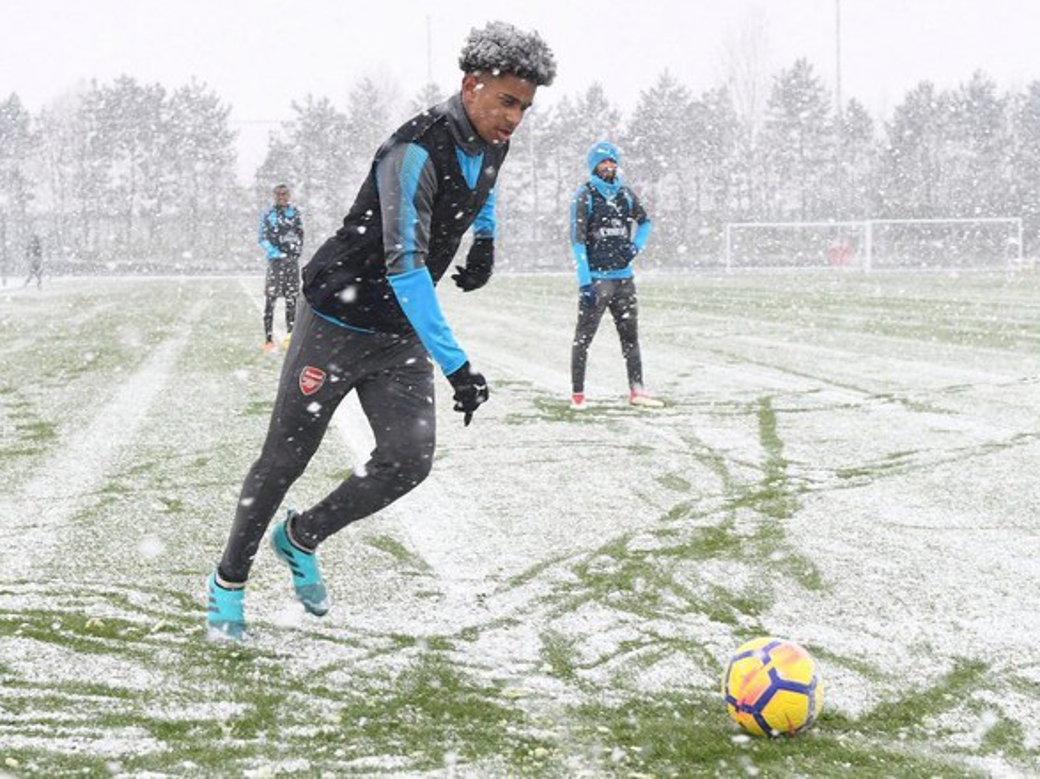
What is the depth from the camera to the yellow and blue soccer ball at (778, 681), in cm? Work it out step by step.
Edges: (773, 637), (773, 737)
Real size across the line of sight ≈ 25.3 cm
Apparent size = 737 − 637 = 100 px
Focal length ≈ 1240 px
Distance from the camera = focal length × real size ÷ apparent size = 1240 × 25.3 ÷ 100 = 313.7 cm
